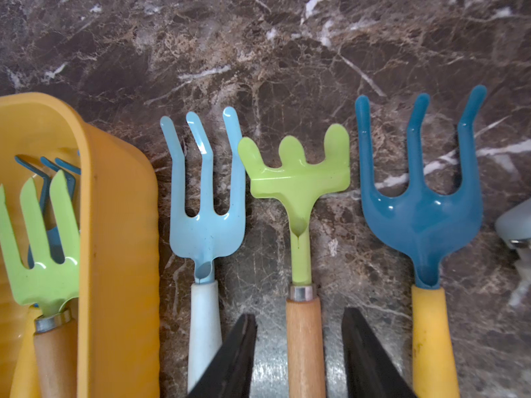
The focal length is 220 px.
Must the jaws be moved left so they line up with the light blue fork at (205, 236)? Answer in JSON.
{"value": true}

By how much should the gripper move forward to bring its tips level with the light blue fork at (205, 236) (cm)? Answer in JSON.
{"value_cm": 7.4}

